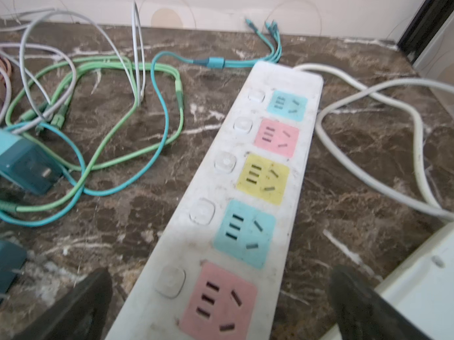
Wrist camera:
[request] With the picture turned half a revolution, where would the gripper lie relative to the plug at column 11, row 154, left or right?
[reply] left
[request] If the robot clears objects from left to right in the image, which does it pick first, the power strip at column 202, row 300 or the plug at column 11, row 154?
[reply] the plug
